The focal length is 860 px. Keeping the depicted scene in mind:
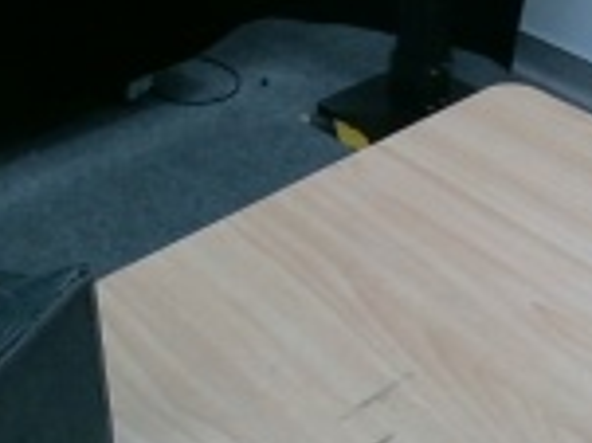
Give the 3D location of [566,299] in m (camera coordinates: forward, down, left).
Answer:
(0.420, 0.040, -0.138)

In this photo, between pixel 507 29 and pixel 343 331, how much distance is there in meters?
1.324

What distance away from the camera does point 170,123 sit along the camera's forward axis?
172.0cm

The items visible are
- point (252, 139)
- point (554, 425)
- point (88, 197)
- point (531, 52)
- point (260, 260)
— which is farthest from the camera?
point (531, 52)

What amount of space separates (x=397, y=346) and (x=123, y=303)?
5.36 inches

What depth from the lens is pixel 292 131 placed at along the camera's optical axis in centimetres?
168.9

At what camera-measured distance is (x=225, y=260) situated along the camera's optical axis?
17.85 inches

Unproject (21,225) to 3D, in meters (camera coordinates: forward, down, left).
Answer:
(1.476, 0.008, 0.444)

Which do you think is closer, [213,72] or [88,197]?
[88,197]

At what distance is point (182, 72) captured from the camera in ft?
6.175

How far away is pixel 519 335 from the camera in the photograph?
401 millimetres

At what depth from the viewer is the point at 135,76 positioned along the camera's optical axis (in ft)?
5.408

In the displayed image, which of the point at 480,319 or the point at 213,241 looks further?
the point at 213,241

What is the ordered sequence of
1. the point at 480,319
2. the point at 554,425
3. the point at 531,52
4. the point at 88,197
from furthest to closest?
the point at 531,52
the point at 88,197
the point at 480,319
the point at 554,425

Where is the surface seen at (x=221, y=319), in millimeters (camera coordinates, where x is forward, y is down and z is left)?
(418, 47, 34)

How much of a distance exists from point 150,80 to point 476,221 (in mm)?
1440

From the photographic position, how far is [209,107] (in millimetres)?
1764

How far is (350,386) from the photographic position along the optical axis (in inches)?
14.99

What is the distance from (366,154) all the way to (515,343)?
0.178 metres

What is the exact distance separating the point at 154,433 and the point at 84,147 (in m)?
1.352

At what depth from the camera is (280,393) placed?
37.9 cm

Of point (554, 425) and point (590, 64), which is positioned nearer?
point (554, 425)

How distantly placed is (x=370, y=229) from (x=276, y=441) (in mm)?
151
